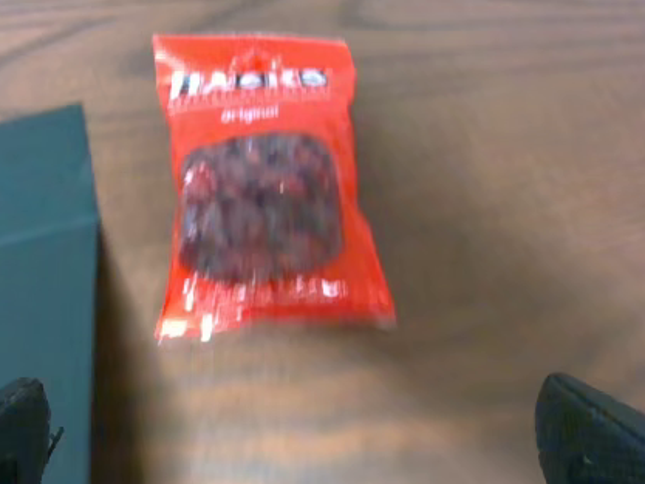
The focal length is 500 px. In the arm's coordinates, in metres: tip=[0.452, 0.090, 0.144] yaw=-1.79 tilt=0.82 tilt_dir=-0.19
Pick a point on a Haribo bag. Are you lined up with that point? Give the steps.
Haribo bag: pixel (274, 248)
Going straight down, the gripper lands at: (292, 428)
Offset right in the picture ≈ -0.009 m
Offset up in the picture ≈ 0.082 m
Picture right, in the arm's axes = (cos(yaw), sin(yaw)) = (cos(-1.79), sin(-1.79)) = (-0.217, -0.976)
Picture up, in the arm's axes = (-sin(yaw), cos(yaw)) = (0.976, -0.217)
Move = offset right × picture right + offset up × picture up = -0.009 × (-0.217, -0.976) + 0.082 × (0.976, -0.217) = (0.082, -0.009) m
Target = tip + move = (0.452, 0.090) + (0.082, -0.009) = (0.534, 0.081) m
Length of the move = √(0.082² + (-0.009)²) = 0.082 m
Lined up (within 0.02 m)? 0.082 ≥ 0.02, so no
